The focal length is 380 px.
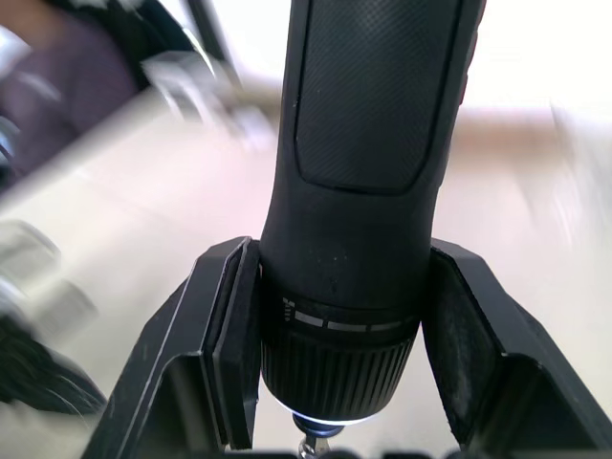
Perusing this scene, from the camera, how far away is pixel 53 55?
833 mm

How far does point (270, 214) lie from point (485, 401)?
0.053m

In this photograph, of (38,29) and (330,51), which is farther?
(38,29)

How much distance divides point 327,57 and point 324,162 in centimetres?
1.7

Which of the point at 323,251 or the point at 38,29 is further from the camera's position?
the point at 38,29

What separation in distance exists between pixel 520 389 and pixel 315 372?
1.54 inches

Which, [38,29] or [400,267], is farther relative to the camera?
[38,29]

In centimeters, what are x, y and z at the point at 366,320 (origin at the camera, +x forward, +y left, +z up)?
(7.3, -1.2, -1.8)

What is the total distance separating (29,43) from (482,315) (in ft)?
3.572

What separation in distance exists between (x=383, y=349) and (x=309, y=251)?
2.6cm

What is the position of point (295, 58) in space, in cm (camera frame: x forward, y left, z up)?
(6.4, 0.2, 2.9)

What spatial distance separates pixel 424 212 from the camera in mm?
70

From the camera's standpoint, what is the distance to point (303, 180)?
0.068m

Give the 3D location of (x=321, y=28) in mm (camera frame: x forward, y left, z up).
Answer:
(60, -2, 33)

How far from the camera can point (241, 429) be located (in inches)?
2.55

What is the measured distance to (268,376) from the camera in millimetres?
95

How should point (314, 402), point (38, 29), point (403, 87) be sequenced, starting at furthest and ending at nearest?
point (38, 29), point (314, 402), point (403, 87)

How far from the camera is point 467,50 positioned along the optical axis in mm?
61

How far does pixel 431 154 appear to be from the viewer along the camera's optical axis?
6.5 centimetres

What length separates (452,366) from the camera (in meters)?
0.071

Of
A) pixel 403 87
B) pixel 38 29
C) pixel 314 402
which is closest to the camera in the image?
pixel 403 87

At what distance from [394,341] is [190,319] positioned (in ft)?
0.135

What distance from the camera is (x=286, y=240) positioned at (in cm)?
7.3
